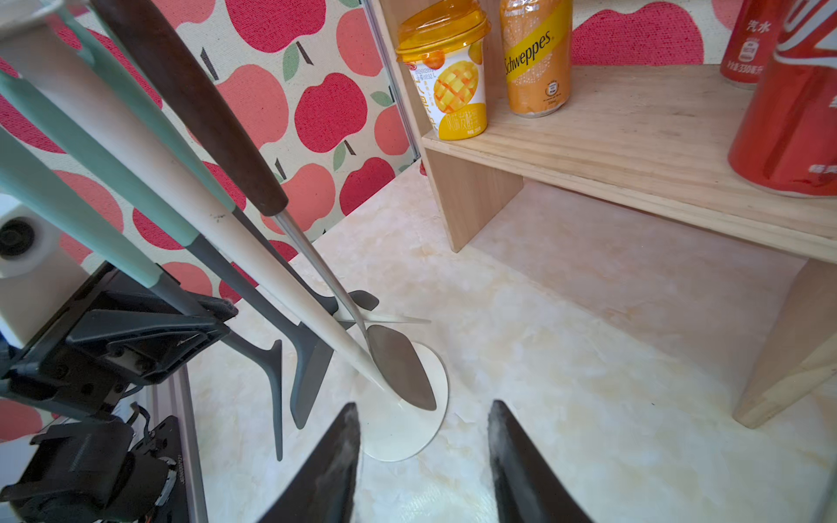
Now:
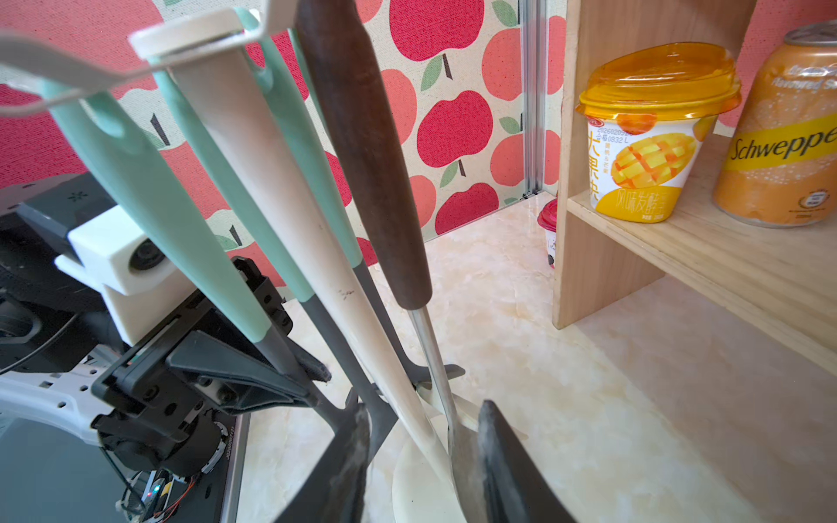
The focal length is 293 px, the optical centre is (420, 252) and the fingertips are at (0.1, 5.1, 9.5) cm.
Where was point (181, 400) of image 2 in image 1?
[97, 382]
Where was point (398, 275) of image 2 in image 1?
[249, 186]
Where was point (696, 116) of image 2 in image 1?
[467, 44]
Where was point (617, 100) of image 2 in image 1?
[416, 44]
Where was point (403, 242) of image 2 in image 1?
[241, 156]
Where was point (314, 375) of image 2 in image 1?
[222, 314]
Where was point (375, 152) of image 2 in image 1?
[189, 86]
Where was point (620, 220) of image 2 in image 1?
[456, 140]
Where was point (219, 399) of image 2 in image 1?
[138, 369]
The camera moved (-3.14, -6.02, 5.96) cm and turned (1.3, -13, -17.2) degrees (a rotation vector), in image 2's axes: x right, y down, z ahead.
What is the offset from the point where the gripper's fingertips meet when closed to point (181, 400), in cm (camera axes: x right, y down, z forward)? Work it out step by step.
In image 1: (97, 382)
Lens distortion: small
With the camera's turn undone = (97, 382) rotated by (-1.3, 13, 17.2) degrees = (196, 290)
Parallax in y = 290 - 400 = -110 px
Pixels from centre = 290 - 252 = 38 px
Depth = (focal length * move down - pixels from centre * move ahead) / parallax = (293 * (-6.02) - 38 * 5.96) / (-110) = (-1763.86 - 226.48) / (-110) = -1990.34 / (-110) = 18.1 cm
Right of the camera: about -14.8 cm
Down from the camera: about 8.6 cm
From the fingertips = (right, down, depth) - fingertips = (-14.8, 8.6, 18.1) - (0.1, 5.1, 9.5) = (-14.9, 3.5, 8.6) cm
Between the fingers? no
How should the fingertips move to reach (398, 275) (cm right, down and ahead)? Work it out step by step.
In image 1: (249, 186)
Lens distortion: small
With the camera's turn undone = (249, 186) rotated by (-1.3, 13, 17.2) degrees = (351, 165)
Parallax in y = 165 - 275 = -110 px
Pixels from centre = 165 - 252 = -87 px
Depth = (focal length * move down - pixels from centre * move ahead) / parallax = (293 * (-6.02) - (-87) * 5.96) / (-110) = (-1763.86 - (-518.52)) / (-110) = -1245.34 / (-110) = 11.3 cm
Right of the camera = (x - centre x) * depth / focal length = (398 - 420) * 11.3 / 293 = -0.8 cm
Down from the camera = (y - centre y) * depth / focal length = (275 - 252) * 11.3 / 293 = 0.9 cm
From the fingertips = (right, down, depth) - fingertips = (-0.8, 0.9, 11.3) - (0.1, 5.1, 9.5) = (-0.9, -4.2, 1.8) cm
Between the fingers? no
